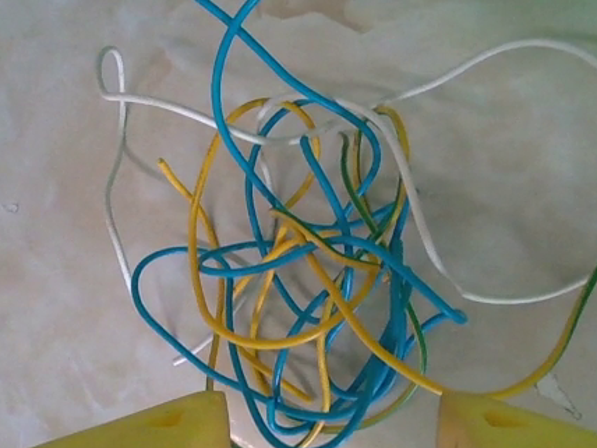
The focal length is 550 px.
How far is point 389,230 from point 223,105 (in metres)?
0.067

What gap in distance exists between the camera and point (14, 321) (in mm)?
187

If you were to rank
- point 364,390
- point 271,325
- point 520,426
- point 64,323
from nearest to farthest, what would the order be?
1. point 520,426
2. point 364,390
3. point 271,325
4. point 64,323

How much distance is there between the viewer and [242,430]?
150 mm

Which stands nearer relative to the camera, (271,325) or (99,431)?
(99,431)

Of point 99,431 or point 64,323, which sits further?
point 64,323

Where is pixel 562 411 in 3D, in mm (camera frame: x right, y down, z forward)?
(59, 42, 120)

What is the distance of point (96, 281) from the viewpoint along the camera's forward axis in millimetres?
176

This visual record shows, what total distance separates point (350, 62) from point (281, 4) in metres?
0.031

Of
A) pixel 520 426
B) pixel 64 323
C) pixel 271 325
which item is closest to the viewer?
pixel 520 426

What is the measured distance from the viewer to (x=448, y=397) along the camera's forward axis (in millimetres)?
87

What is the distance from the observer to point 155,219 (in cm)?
17.1

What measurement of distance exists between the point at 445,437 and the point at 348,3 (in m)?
0.119

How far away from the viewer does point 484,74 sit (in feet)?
0.450

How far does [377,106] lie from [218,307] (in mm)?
70

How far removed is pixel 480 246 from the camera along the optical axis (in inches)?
5.20

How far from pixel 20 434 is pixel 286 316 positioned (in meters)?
0.099

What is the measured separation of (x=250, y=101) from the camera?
0.157 meters

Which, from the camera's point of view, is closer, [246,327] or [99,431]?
[99,431]

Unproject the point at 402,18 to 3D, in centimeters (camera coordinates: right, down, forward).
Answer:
(2.9, -5.6, 14.8)

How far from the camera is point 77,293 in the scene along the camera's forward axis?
0.586ft

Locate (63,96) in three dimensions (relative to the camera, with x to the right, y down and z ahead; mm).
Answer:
(-81, -44, 194)

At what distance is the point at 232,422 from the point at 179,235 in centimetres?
5.6
